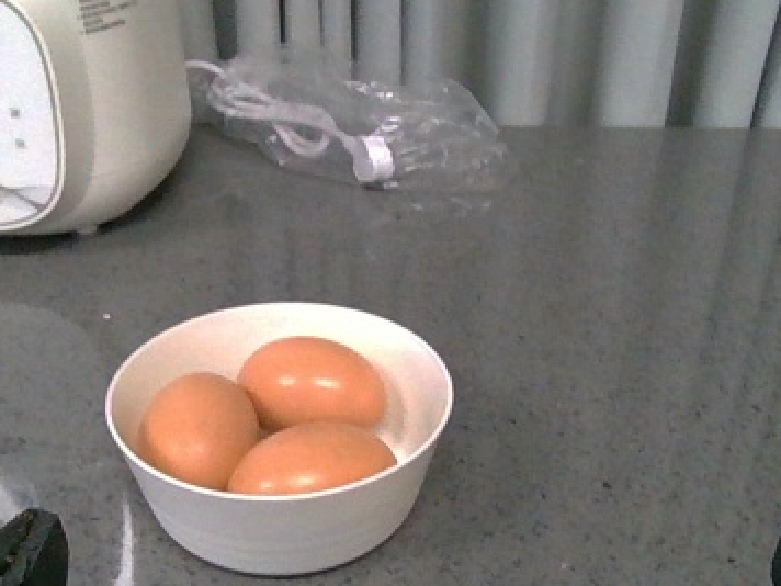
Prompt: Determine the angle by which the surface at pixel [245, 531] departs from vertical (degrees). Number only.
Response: 16

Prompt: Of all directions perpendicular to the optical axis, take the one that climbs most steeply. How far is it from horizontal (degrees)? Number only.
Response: 63

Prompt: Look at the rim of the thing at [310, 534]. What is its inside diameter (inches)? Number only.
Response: 4

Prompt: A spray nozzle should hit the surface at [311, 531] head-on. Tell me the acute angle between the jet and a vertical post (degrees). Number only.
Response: 74

